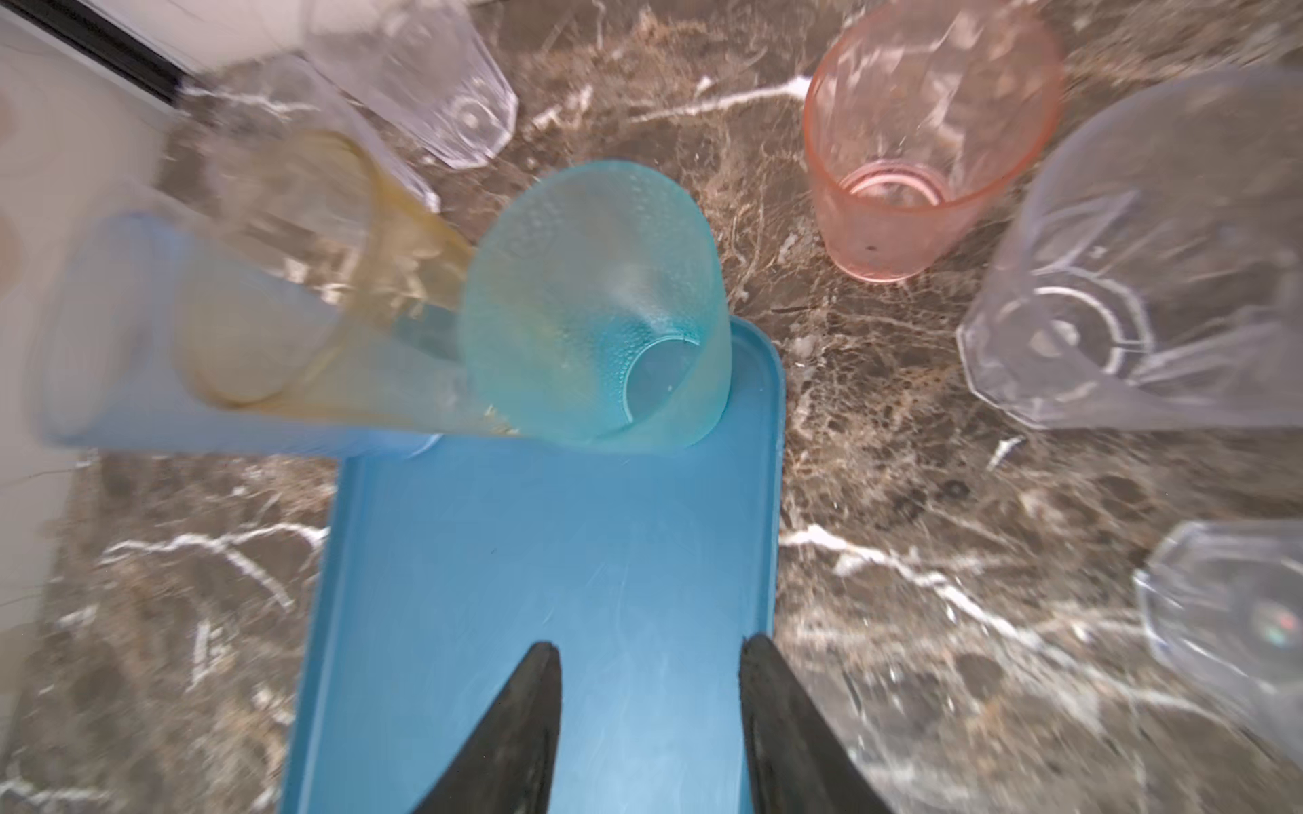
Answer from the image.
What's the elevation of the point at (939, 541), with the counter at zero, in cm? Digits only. 0.0
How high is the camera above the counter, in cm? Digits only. 22.8
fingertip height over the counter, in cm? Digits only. 13.2
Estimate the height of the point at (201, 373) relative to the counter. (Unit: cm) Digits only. 14.4
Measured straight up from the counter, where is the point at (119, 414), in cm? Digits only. 14.0
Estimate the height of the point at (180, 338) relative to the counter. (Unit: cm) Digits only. 14.2
